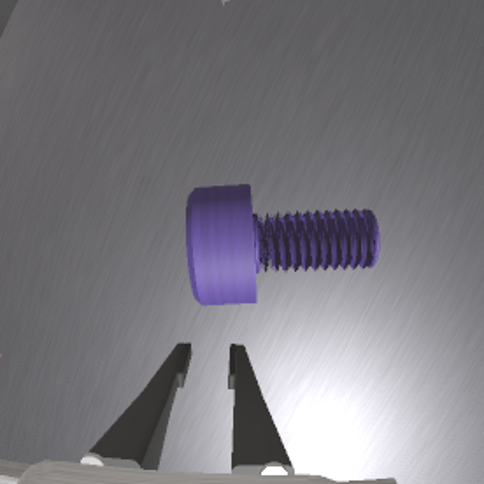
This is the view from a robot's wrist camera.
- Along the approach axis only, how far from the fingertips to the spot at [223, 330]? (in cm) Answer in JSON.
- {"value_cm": 0.9}
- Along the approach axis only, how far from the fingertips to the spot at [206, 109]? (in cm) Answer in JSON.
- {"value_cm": 1.0}
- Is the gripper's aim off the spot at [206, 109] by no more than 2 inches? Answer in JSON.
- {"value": false}
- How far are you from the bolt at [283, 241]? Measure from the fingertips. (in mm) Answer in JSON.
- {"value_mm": 52}
